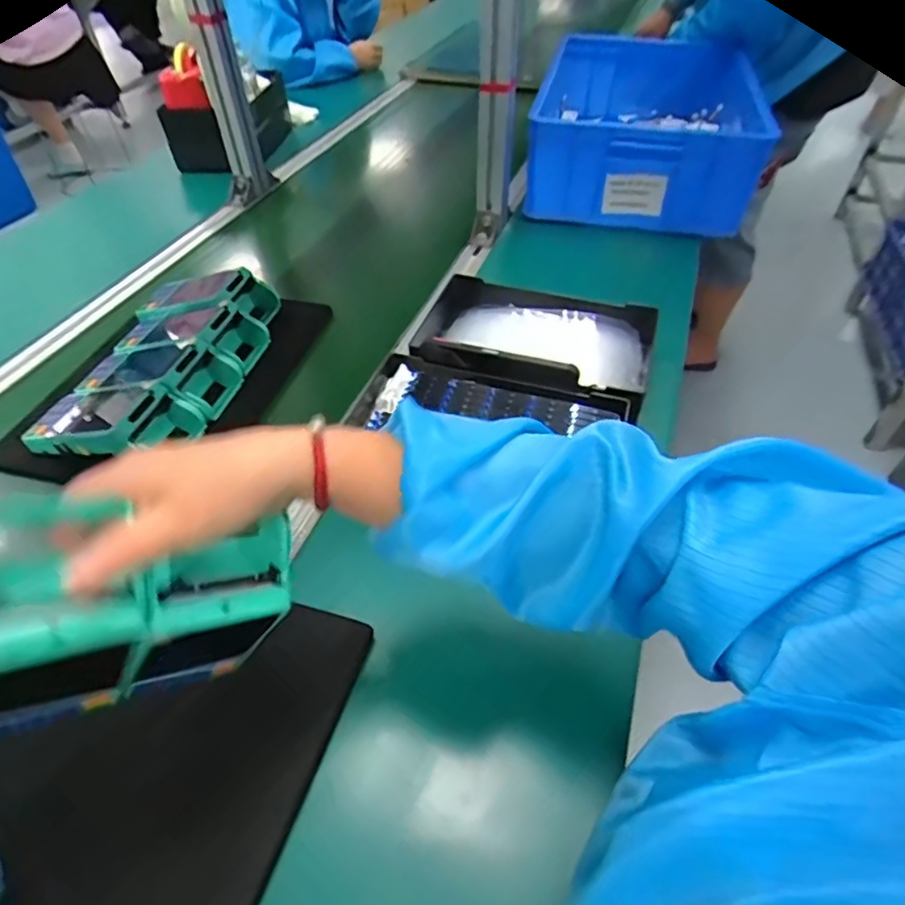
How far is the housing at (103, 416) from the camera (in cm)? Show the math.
Edges: (21, 436), (203, 415)
Real size ≈ 18.7 cm
Size in pixels = √((203 − 21)² + (436 − 415)²) = 183 px
Focal length ≈ 570 px
Distance = focal length × real size ÷ size in pixels = 570 × 18.7 ÷ 183 = 58.2 cm
